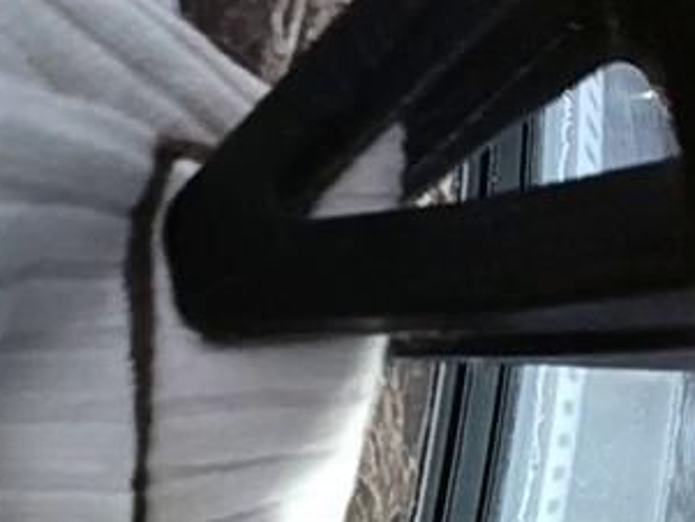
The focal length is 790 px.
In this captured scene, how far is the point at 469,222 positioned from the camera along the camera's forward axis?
0.07 meters

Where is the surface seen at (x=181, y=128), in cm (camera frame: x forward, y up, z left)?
(9.3, 1.6, 2.0)

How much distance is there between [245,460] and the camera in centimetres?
8.0

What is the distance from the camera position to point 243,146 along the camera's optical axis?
0.271ft

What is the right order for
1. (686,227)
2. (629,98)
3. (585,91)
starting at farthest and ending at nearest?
(629,98) → (585,91) → (686,227)

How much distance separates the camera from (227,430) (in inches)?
3.18

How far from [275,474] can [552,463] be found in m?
0.18

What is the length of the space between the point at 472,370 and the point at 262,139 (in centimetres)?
11.7

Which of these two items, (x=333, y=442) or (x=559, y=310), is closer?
(x=559, y=310)

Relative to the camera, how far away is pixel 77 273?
0.08 meters

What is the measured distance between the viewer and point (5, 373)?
6.9cm

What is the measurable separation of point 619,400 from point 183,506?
30.6 cm

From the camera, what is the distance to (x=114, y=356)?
7.9 centimetres

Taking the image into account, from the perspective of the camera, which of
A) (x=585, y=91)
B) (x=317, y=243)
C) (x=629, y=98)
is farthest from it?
(x=629, y=98)

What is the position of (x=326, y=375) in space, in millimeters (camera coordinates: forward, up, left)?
(86, -12, 2)

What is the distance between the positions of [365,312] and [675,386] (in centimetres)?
53.9

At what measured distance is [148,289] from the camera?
85mm

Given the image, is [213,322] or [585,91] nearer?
[213,322]

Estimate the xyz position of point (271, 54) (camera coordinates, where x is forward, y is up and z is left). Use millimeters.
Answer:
(111, 30, 11)

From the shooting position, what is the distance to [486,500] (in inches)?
7.95

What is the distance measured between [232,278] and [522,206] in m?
0.03

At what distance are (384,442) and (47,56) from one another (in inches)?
3.91
